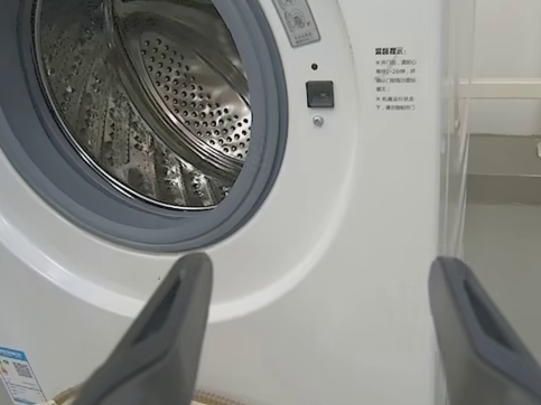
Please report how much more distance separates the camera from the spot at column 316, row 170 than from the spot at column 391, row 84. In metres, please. Around 0.076 metres deeper.
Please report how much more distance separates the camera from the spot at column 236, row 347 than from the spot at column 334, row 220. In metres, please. Around 0.109 metres deeper.
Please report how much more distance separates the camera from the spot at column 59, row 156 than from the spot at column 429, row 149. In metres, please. Around 0.211 metres deeper.
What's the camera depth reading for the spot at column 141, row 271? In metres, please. Around 0.593 metres.
